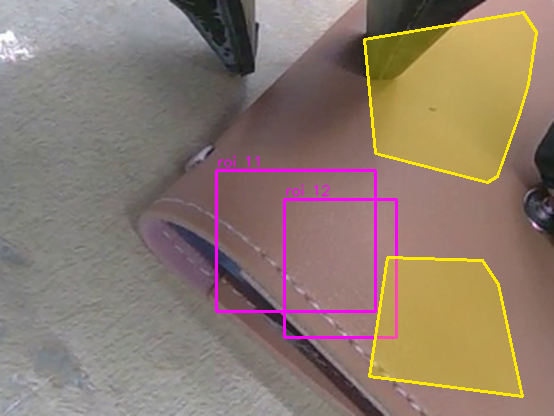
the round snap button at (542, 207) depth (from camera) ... 136 millimetres.
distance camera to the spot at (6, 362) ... 114 millimetres.
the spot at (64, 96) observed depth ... 135 millimetres.
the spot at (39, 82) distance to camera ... 135 millimetres.
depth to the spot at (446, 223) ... 130 millimetres.
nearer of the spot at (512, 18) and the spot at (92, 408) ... The spot at (92, 408).
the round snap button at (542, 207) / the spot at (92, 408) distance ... 84 millimetres.
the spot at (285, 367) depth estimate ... 129 millimetres.
